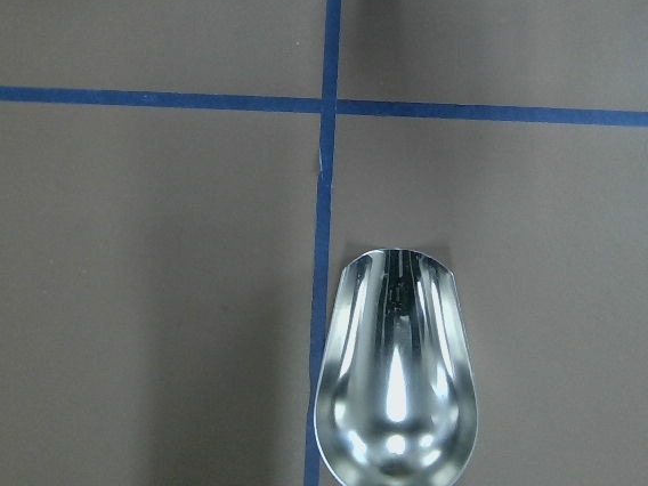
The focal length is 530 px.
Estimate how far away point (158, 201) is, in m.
0.355
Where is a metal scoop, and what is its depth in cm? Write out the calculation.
Location: (394, 377)
Opposite edges: (321, 367), (471, 367)
Span in the image = 471 - 321 = 150 px
Actual span: about 9.6 cm
Distance from the camera = focal length * actual span / span in the image = 530 * 9.6 / 150 = 33.9 cm
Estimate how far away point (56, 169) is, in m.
0.355
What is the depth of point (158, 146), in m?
0.356
